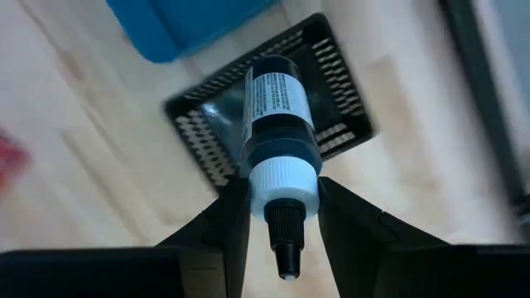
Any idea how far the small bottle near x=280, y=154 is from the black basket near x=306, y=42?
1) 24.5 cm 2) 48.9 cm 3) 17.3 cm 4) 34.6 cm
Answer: 3) 17.3 cm
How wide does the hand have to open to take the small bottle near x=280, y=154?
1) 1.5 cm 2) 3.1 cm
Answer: 2) 3.1 cm
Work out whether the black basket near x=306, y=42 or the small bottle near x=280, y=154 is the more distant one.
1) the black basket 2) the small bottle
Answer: 1) the black basket
